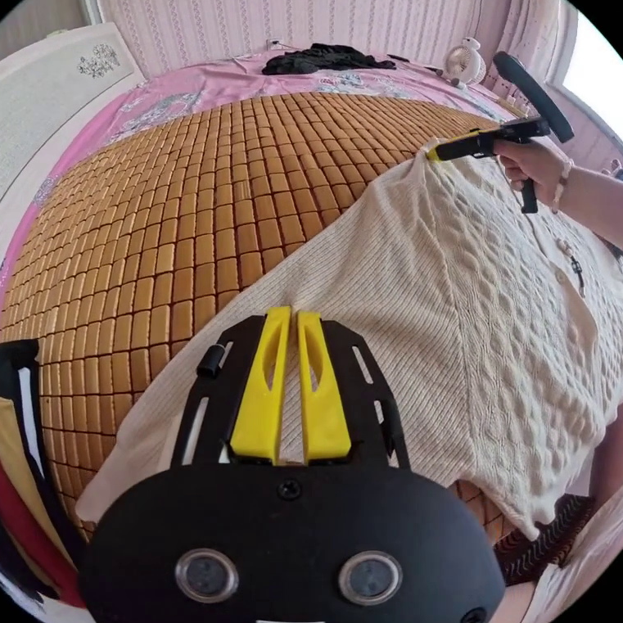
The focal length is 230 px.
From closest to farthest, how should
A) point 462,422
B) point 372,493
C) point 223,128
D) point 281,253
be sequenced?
point 372,493 → point 462,422 → point 281,253 → point 223,128

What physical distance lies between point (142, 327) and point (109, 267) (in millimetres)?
115

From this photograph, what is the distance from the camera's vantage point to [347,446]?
6.2 cm

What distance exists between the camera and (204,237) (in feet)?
0.760

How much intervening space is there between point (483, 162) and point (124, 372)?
66.2cm

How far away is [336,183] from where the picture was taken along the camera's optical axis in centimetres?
27.3

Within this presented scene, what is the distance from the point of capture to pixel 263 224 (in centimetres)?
23.9

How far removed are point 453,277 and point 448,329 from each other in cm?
5.8

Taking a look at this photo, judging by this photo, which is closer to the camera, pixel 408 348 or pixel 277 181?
pixel 408 348

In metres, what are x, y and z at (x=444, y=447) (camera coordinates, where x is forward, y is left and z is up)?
(0.146, -0.105, -0.106)

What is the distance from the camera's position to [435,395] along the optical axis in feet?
0.535

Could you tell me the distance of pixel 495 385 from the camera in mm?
164

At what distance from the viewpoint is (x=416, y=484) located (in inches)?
1.84

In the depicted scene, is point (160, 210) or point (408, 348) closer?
point (408, 348)

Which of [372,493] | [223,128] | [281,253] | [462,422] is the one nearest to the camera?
[372,493]

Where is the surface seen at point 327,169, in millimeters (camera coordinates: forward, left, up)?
(285, -24, 197)

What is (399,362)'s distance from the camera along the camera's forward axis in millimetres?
174

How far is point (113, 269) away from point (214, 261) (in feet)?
0.468

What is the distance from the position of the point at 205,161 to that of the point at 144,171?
13.0 cm

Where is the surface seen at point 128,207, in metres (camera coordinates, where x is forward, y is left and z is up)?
(0.258, 0.273, 0.157)

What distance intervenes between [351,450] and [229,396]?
0.143ft

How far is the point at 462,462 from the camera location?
0.139m

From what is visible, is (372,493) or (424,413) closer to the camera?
(372,493)
